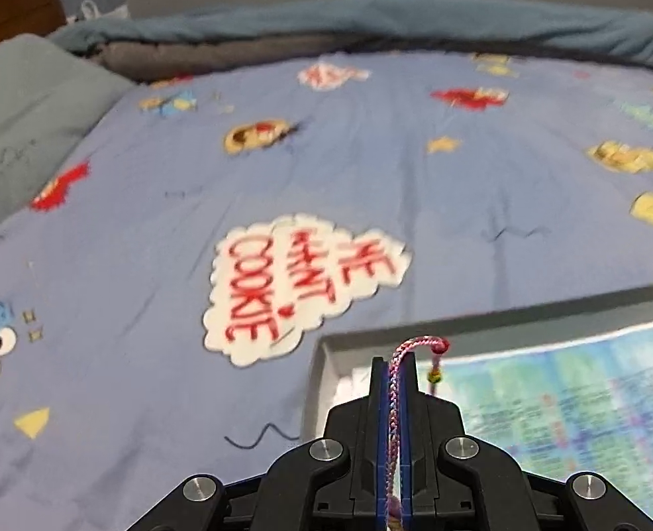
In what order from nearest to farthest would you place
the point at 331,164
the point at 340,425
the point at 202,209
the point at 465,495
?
the point at 465,495
the point at 340,425
the point at 202,209
the point at 331,164

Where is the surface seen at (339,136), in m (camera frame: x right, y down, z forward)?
(0.013, -0.164, 0.501)

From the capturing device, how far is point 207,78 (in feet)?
2.739

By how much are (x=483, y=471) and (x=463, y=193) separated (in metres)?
0.330

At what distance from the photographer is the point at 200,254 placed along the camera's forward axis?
0.332m

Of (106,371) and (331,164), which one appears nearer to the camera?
(106,371)

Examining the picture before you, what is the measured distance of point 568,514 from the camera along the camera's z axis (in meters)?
0.055

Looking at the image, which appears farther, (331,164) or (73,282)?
(331,164)

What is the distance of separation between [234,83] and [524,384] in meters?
0.770

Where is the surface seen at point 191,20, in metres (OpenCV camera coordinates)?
(-0.384, -0.639, 0.902)

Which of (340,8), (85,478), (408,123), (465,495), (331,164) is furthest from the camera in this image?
(340,8)

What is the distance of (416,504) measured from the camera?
6.5cm

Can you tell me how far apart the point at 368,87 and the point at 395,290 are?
0.513m

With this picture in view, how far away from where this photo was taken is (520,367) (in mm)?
206

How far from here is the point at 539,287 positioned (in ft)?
0.836

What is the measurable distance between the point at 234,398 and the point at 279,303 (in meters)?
0.077

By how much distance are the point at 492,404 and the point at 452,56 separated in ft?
2.959

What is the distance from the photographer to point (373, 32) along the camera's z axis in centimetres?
87.7

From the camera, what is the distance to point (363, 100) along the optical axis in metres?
0.605

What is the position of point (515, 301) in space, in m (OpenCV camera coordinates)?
(0.125, 0.024, 0.250)

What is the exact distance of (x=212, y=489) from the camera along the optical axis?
0.224ft

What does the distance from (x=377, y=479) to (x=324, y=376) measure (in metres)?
0.136
